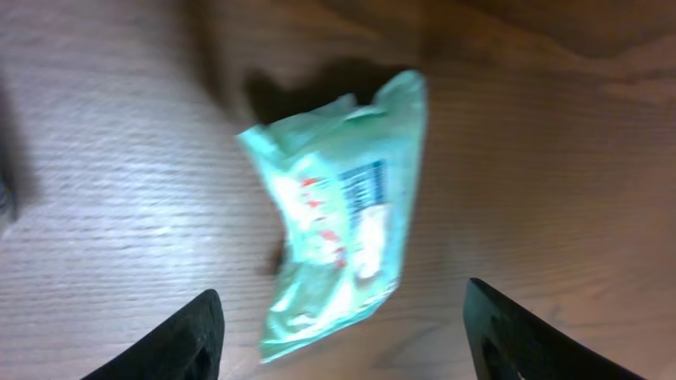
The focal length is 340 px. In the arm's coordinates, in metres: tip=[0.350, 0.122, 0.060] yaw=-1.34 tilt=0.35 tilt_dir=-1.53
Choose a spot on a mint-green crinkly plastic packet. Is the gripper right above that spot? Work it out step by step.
Mint-green crinkly plastic packet: at (338, 211)
Going straight down, the gripper lands at: (294, 225)
Offset right in the image ~ 0.015 m
Offset up in the image ~ 0.008 m
Image right, in the arm's axes = (cos(yaw), sin(yaw)) = (cos(-1.34), sin(-1.34)) = (0.229, -0.973)
Image up, in the arm's axes = (-sin(yaw), cos(yaw)) = (0.973, 0.229)
Move = offset right * image right + offset up * image up = 0.015 * (0.229, -0.973) + 0.008 * (0.973, 0.229) = (0.011, -0.013) m
Target = tip + move = (0.350, 0.122) + (0.011, -0.013) = (0.361, 0.109) m
Distance to move = sqrt(0.011**2 + (-0.013)**2) = 0.017 m
Lined up (within 0.02 m)? 0.017 < 0.02, so yes
